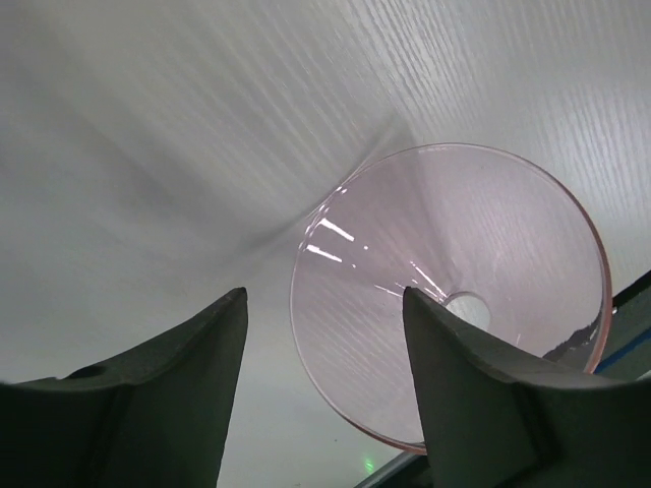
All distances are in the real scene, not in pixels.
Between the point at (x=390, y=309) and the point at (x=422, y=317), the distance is 100 millimetres.
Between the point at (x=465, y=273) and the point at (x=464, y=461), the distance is 144 millimetres.
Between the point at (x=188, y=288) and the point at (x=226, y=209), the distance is 41 millimetres.
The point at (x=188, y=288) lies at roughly 177 millimetres from the camera.
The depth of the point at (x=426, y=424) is 115 millimetres.
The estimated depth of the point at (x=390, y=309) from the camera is 216 millimetres.
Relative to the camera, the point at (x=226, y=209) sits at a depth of 164 millimetres.
